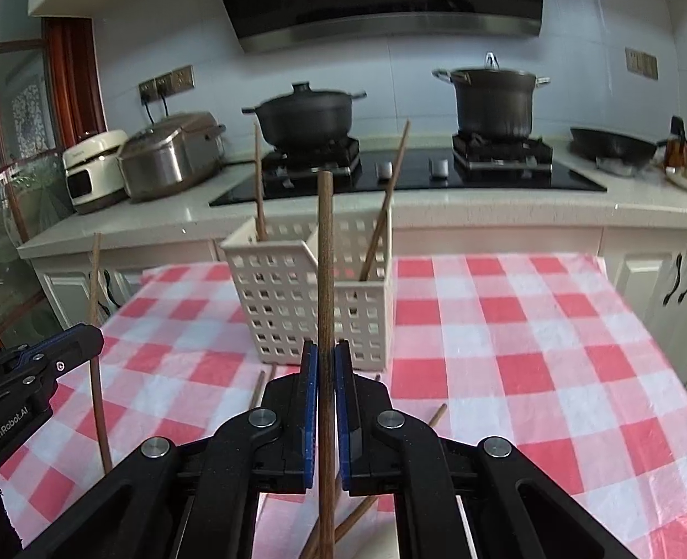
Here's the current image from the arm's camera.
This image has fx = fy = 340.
farther item, the surface at (276, 304) vs the surface at (190, 114) = The surface at (190, 114)
depth reading for the surface at (421, 45) = 848 millimetres
the surface at (523, 224) distance to camera = 491 millimetres
